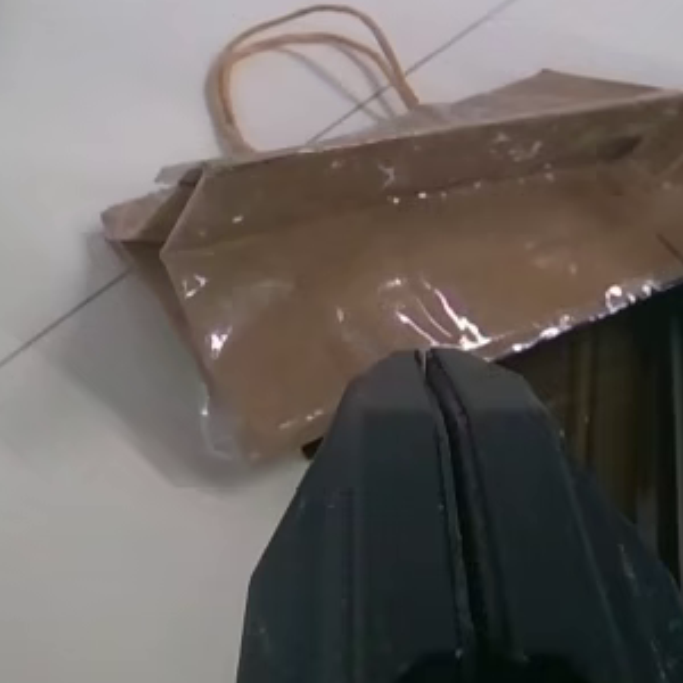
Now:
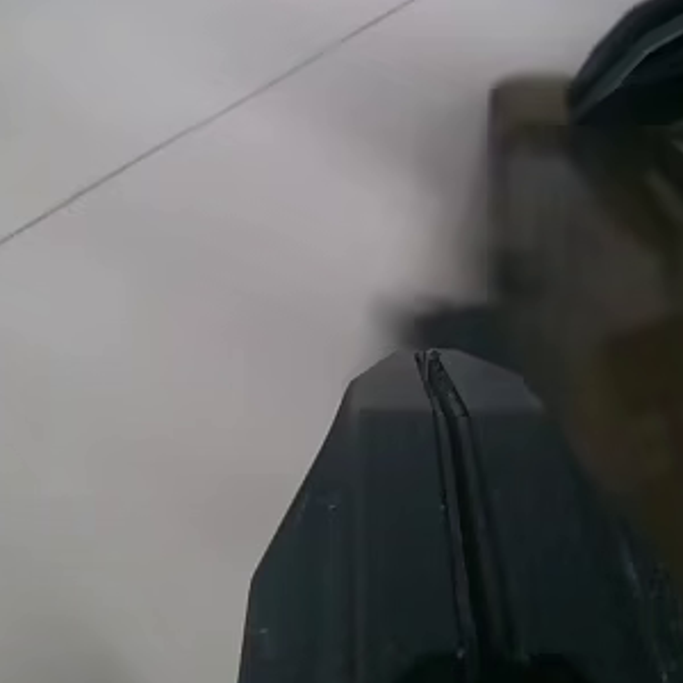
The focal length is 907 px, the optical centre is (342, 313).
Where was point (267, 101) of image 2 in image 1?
hidden
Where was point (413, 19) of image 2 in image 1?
[357, 135]
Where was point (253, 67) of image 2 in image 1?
hidden
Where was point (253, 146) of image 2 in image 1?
hidden
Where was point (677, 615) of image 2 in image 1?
on the gripper
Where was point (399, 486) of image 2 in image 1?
on the gripper
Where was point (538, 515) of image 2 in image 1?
on the gripper
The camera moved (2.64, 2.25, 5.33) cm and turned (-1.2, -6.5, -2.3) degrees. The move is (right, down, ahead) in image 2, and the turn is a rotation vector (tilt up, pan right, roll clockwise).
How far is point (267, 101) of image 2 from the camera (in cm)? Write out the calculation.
Match in image 1: hidden, so can't triangulate
Depth ≈ 28.0 cm
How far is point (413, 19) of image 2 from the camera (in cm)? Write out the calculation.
Match in image 1: (357, 135)
Lens distortion: small
Corrected for the turn = (357, 135) rotated by (1.2, 6.5, 2.3) degrees = (468, 116)
Parallax in y = 116 - 19 = 97 px
Pixels from centre = 116 - 313 = -197 px
Depth = (focal length · move down - pixels from centre · move ahead) / parallax = (907 · 2.25 - (-197) · 5.33) / 97 = (2040.75 - (-1050.01)) / 97 = 3090.76 / 97 = 31.9 cm
